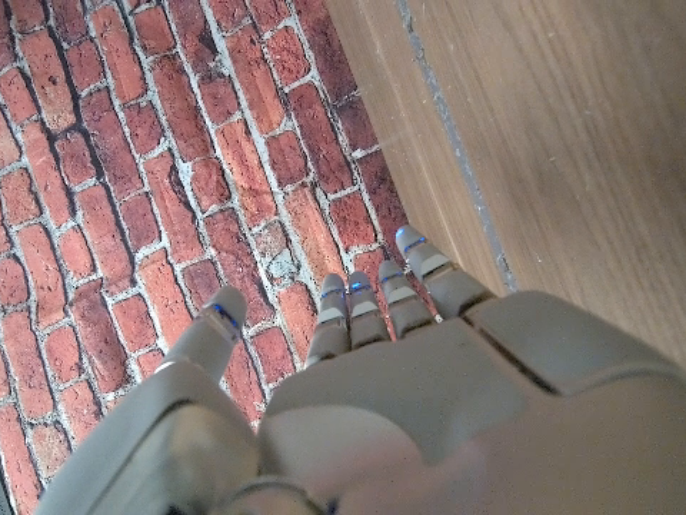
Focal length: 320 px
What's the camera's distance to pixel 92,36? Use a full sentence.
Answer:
Relative to the camera, pixel 92,36 sits at a depth of 56.6 cm.
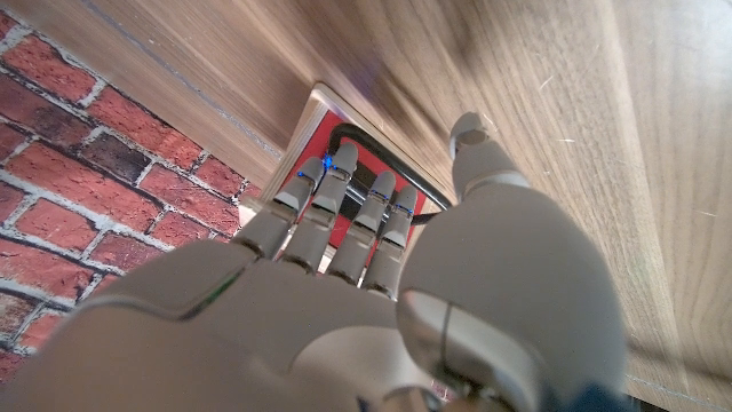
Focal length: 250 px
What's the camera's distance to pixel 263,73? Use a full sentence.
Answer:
Relative to the camera, pixel 263,73 sits at a depth of 22.6 cm.
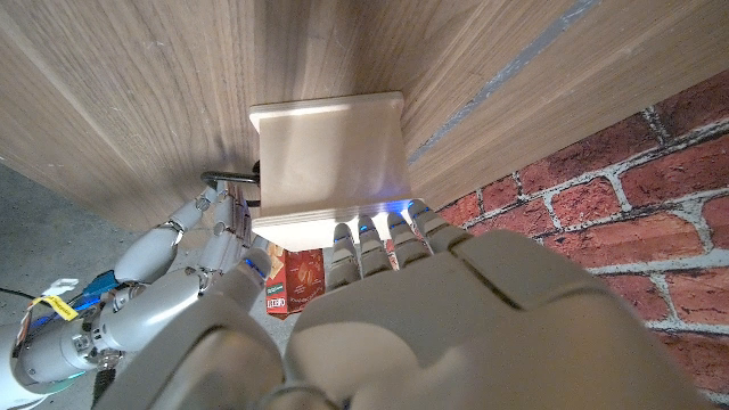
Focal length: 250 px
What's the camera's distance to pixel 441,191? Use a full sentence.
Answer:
Relative to the camera, pixel 441,191 sits at a depth of 58.7 cm.
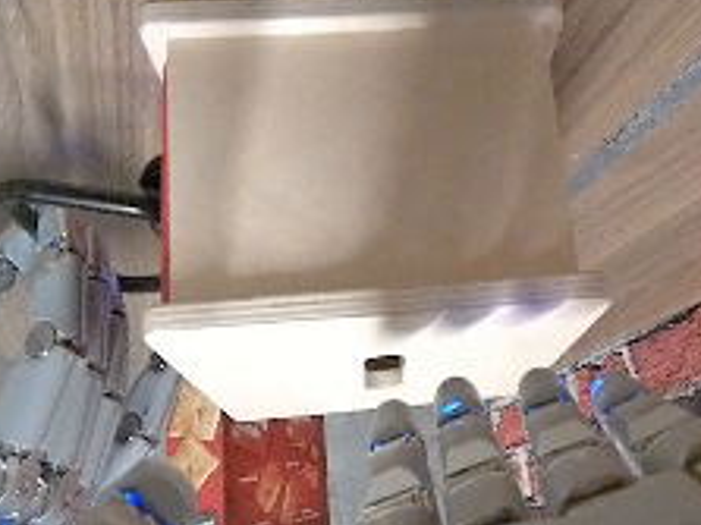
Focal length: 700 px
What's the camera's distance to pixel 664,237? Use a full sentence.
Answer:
Relative to the camera, pixel 664,237 sits at a depth of 47.6 cm.
